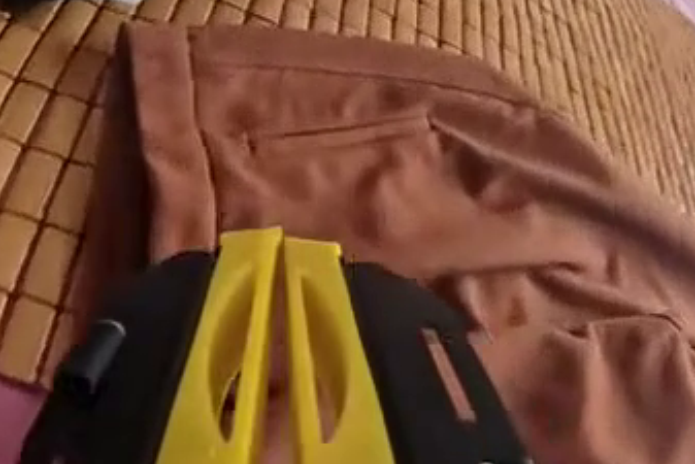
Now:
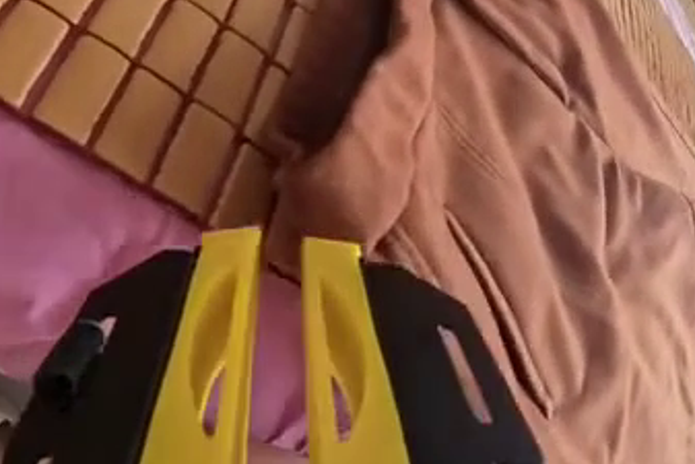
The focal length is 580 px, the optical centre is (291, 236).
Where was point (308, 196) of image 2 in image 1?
hidden
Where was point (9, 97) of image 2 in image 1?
out of view
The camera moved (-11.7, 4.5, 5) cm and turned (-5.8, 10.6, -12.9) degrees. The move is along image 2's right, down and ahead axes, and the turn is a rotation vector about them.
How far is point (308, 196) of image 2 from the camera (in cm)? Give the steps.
In image 1: hidden, so can't triangulate
Depth by eye ≈ 21.9 cm
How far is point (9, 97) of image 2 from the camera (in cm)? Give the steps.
In image 1: out of view, so can't triangulate
Depth by eye ≈ 18.8 cm
